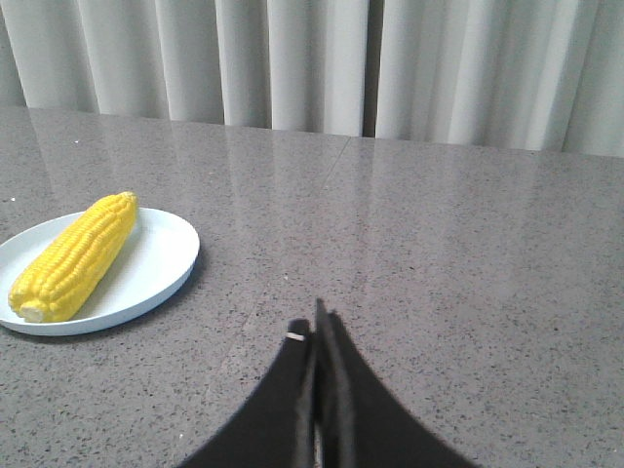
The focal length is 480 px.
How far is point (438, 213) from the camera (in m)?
0.548
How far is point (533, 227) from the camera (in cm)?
51.8
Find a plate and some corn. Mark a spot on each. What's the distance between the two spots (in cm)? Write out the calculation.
Plate: at (161, 258), depth: about 45.8 cm
Corn: at (74, 256), depth: about 39.0 cm
Difference in the image plane: about 4.9 cm
Depth difference = 45.8 - 39.0 = 6.8 cm
Straight-line distance = sqrt(difference in the image plane^2 + depth difference^2) = sqrt(4.9^2 + 6.8^2) = 8.4 cm
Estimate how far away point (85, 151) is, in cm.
72.1
